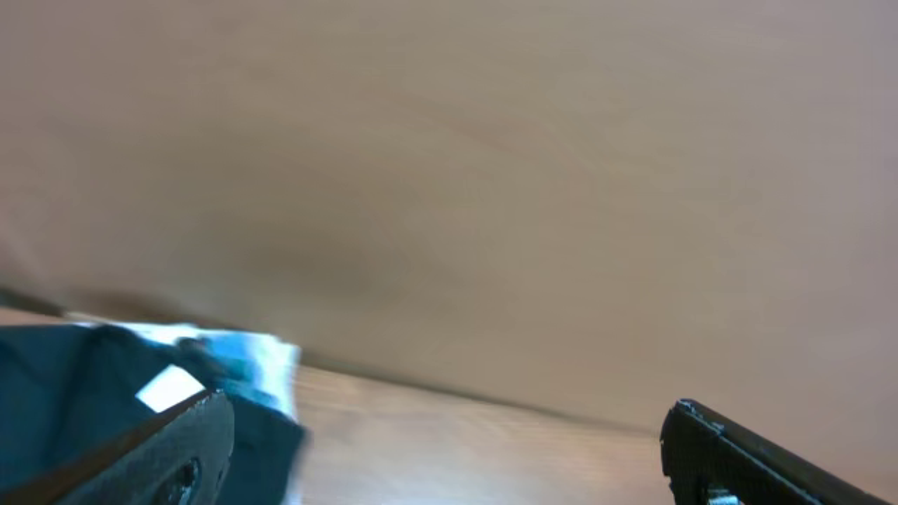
How far forward along the gripper's pointing direction does the black fabric at (76,371) sit relative to the gripper's fingertips?
Looks like 20.2 cm.

lateral delta fingertips to the black fabric at (76,371)
Around 28.9 cm left.

